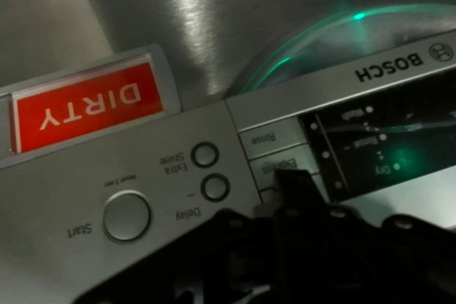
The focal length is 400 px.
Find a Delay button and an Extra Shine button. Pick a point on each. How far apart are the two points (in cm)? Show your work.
Delay button: pixel (214, 189), depth ≈ 17.8 cm
Extra Shine button: pixel (204, 154), depth ≈ 18.4 cm
Offset in the image plane ≈ 1.6 cm
Depth offset = 18.4 - 17.8 = 0.6 cm
Distance = √(offset in the image plane² + depth offset²) = √(1.6² + 0.6²) = 1.7 cm
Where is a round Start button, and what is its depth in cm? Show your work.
Pixel: (127, 216)
Opposite edges: (126, 190), (126, 242)
Size in the image = 242 - 190 = 52 px
Actual size ≈ 2.3 cm
Distance from the camera = focal length × actual size / size in the image = 400 × 2.3 / 52 = 17.7 cm
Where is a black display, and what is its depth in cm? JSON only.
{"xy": [443, 125], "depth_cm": 18.6}
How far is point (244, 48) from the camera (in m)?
0.230
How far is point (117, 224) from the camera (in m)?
0.175
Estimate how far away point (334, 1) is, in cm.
24.3
